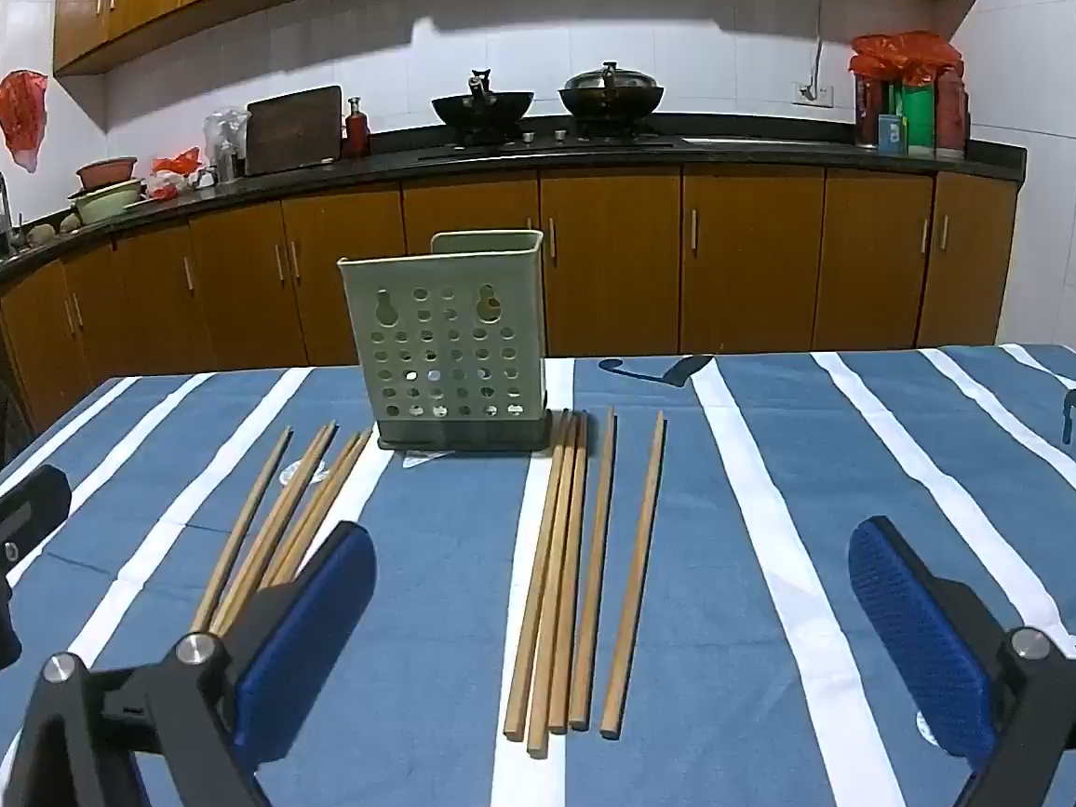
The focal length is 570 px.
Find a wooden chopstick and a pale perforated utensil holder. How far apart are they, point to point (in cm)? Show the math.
Wooden chopstick: pixel (611, 720), depth ~ 20.3 cm
Pale perforated utensil holder: pixel (450, 342), depth ~ 36.4 cm
Offset across the image ~ 19.3 cm
Depth offset = 36.4 - 20.3 = 16.1 cm
Straight-line distance = sqrt(offset across the image**2 + depth offset**2) = sqrt(19.3**2 + 16.1**2) = 25.1 cm
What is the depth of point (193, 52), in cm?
161.2
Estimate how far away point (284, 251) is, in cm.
145.4
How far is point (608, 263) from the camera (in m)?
1.553
